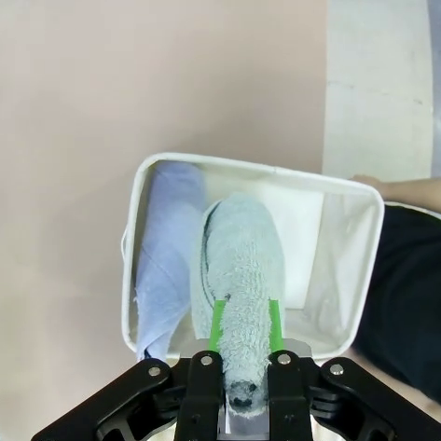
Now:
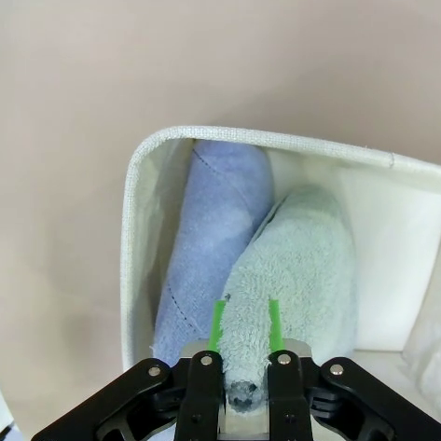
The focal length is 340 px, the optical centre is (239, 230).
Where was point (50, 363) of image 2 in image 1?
[30, 345]
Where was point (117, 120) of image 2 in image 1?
[97, 147]
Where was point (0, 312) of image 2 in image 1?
out of view
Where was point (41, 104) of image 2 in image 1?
[36, 132]
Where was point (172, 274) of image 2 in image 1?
[150, 243]
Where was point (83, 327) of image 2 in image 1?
[62, 308]
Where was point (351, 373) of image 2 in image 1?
on the gripper
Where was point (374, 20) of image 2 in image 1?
[273, 81]
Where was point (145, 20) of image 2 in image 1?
[119, 76]
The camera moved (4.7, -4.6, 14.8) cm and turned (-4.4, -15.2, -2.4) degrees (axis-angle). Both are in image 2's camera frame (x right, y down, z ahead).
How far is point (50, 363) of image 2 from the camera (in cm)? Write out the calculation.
Same point in image 1: (30, 345)
Lens distortion: too large to triangulate
Depth by eye ≈ 38.8 cm
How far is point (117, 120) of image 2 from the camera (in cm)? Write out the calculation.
Same point in image 1: (97, 147)
Lens distortion: too large to triangulate
Depth by eye ≈ 30.1 cm
